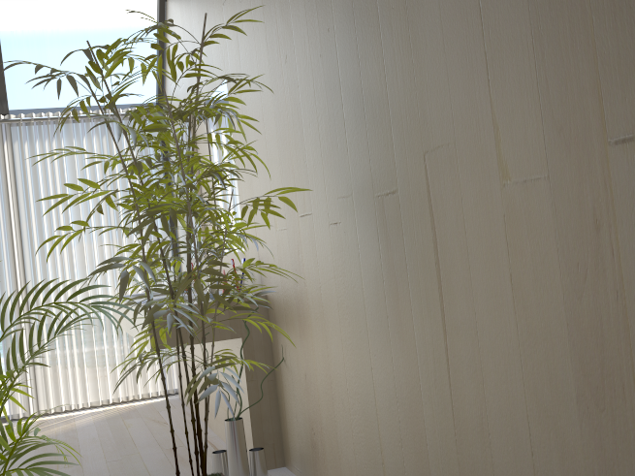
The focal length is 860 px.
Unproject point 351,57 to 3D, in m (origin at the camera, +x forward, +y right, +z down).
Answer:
(2.55, 0.10, -0.54)

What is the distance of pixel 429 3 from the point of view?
79.4 inches

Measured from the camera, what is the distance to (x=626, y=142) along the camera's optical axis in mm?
1387

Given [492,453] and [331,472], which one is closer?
[492,453]

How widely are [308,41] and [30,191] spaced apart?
3.64 metres

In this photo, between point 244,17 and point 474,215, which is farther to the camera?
point 244,17

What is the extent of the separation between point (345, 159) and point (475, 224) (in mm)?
849

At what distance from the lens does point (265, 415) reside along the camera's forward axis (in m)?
3.86

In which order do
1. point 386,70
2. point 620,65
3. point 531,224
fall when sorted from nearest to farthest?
point 620,65 < point 531,224 < point 386,70

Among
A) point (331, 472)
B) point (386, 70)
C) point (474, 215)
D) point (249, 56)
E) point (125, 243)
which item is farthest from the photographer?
point (125, 243)

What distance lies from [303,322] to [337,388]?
40 cm

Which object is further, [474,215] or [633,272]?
[474,215]

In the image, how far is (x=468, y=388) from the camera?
2.03m

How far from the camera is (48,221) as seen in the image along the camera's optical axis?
19.7 feet

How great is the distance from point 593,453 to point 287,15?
2.07 metres

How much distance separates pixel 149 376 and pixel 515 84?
195 inches

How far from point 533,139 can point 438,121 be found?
0.42 metres

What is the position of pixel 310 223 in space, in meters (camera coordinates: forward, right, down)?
(3.12, -0.02, -0.05)

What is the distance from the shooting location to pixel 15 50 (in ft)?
52.1

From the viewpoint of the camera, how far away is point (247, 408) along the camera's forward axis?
3.65 metres

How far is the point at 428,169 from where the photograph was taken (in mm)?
2118

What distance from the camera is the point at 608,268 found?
57.9 inches

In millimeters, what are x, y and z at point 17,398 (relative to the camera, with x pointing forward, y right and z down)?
(5884, -2023, 1086)
